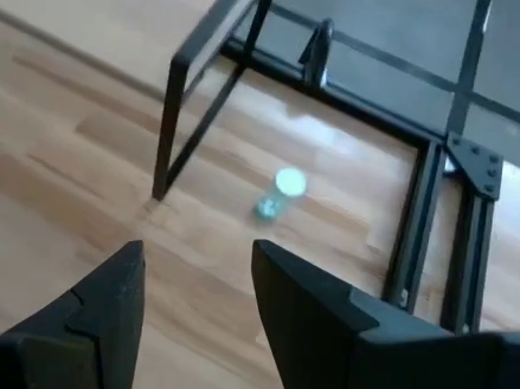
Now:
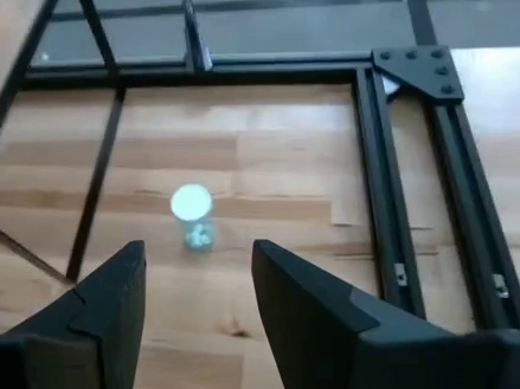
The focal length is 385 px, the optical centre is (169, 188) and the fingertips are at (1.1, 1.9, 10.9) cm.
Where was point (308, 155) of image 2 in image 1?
[368, 187]
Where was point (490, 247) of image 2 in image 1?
[469, 306]
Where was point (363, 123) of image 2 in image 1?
[418, 183]
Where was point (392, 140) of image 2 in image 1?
[435, 206]
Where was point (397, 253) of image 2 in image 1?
[407, 283]
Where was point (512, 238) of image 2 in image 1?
[485, 307]
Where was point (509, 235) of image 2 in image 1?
[484, 306]
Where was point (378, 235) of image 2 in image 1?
[397, 266]
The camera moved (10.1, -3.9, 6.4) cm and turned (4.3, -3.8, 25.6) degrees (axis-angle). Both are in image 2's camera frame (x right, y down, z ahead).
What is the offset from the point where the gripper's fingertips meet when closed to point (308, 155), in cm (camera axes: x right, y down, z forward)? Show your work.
Match in image 1: (368, 187)
Lens distortion: small
Without the rotation = (368, 187) rotated by (-4.3, 3.8, -25.6) degrees = (385, 121)
Parallax in x = 385 - 308 = 77 px
Pixels from centre = 385 - 169 = 216 px
Depth = (focal length * move right - pixels from centre * move ahead) / parallax = (385 * 10.1 - 216 * 6.4) / 77 = (3888.5 - 1382.4) / 77 = 2506.1 / 77 = 32.5 cm
Right of the camera = (x - centre x) * depth / focal length = (308 - 169) * 32.5 / 385 = 11.7 cm
Down from the camera = (y - centre y) * depth / focal length = (155 - 188) * 32.5 / 385 = -2.8 cm
Offset = (right, down, depth) - fingertips = (11.7, -2.8, 32.5) - (1.1, 1.9, 10.9) = (10.6, -4.7, 21.6) cm
Between the fingers? no
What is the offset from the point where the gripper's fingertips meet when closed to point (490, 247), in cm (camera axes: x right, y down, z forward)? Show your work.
Match in image 1: (469, 306)
Lens distortion: small
Without the rotation = (469, 306) rotated by (-4.3, 3.8, -25.6) degrees = (546, 186)
Parallax in y = 186 - 247 = -61 px
Pixels from centre = 186 - 188 = -2 px
Depth = (focal length * move down - pixels from centre * move ahead) / parallax = (385 * (-3.9) - (-2) * 6.4) / (-61) = (-1501.5 - (-12.8)) / (-61) = -1488.7 / (-61) = 24.4 cm
Right of the camera ~ 20.6 cm
Down from the camera ~ 3.8 cm
Offset = (right, down, depth) - fingertips = (20.6, 3.8, 24.4) - (1.1, 1.9, 10.9) = (19.5, 1.9, 13.5) cm
Between the fingers? no
